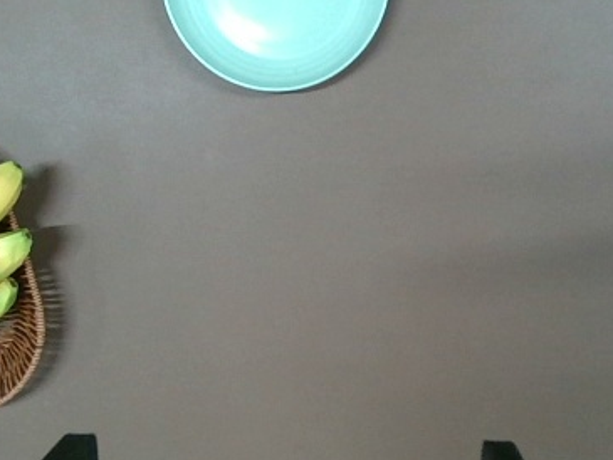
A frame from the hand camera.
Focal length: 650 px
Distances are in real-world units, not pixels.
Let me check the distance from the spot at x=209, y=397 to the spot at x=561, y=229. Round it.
Roughly 38 cm.
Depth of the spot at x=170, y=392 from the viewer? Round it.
Roughly 65 cm.
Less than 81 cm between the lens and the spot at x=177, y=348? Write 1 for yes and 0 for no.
1
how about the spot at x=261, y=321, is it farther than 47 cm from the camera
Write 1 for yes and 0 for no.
1
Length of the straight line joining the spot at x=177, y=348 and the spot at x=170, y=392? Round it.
Roughly 5 cm.
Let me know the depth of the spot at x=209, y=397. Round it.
Roughly 65 cm.
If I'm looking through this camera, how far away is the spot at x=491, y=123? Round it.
Roughly 60 cm.
